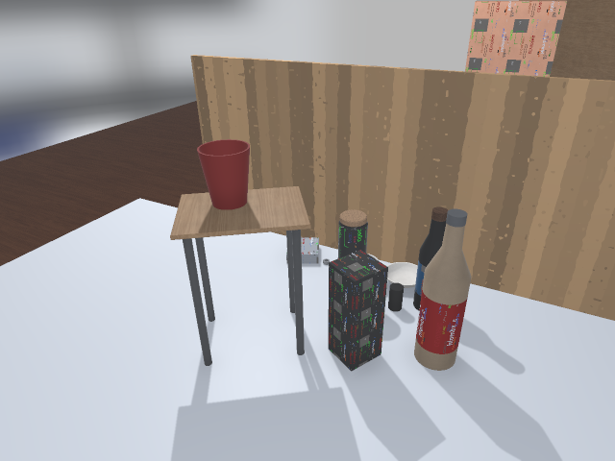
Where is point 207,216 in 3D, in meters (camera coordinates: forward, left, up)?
(0.738, 0.167, 0.023)

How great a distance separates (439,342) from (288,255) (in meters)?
0.325

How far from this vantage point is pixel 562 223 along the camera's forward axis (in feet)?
4.005

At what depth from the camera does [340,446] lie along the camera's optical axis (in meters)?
0.680

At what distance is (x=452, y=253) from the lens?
0.714 m

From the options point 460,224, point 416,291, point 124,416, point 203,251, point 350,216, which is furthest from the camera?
point 350,216

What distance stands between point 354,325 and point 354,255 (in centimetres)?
11.9

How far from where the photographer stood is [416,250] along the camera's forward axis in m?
1.480

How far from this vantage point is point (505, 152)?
1212mm

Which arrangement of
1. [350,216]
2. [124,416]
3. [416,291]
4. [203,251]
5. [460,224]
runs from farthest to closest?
[350,216], [416,291], [203,251], [124,416], [460,224]

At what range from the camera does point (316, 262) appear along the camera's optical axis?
1125 mm

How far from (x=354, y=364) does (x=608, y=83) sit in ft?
2.896

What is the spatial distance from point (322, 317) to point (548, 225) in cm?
73.3

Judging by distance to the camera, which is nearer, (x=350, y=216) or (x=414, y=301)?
(x=414, y=301)

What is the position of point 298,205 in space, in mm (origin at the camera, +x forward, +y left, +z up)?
(770, 16, 44)

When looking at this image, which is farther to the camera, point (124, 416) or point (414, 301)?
point (414, 301)

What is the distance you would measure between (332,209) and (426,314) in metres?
0.842

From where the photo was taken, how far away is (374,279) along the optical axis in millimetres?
740

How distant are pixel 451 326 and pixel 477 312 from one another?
0.733 ft

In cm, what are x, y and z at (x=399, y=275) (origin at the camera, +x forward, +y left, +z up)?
(106.9, -22.1, -10.7)

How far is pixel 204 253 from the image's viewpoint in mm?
862

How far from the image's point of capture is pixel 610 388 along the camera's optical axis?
0.766 metres
